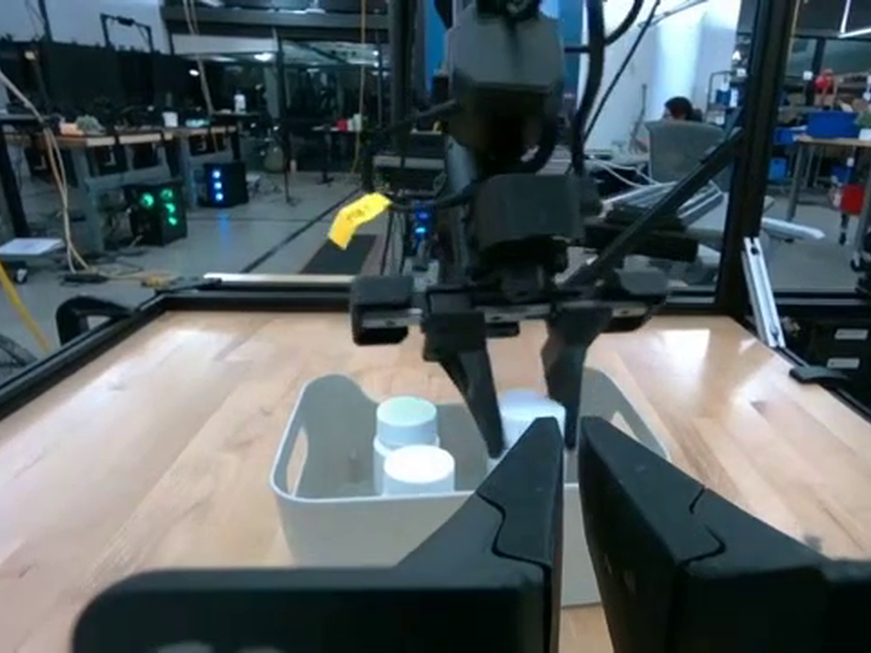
<question>Find the distance between the white bottle seen at (407, 414) and the camera. Reply in plain English.</question>
<answer>I'd estimate 34.2 cm.</answer>
<question>Tell me which way, left or right, the TCP should go for the white bottle seen at (407, 414). Reply in plain English.</question>
<answer>Confirmed: left.</answer>
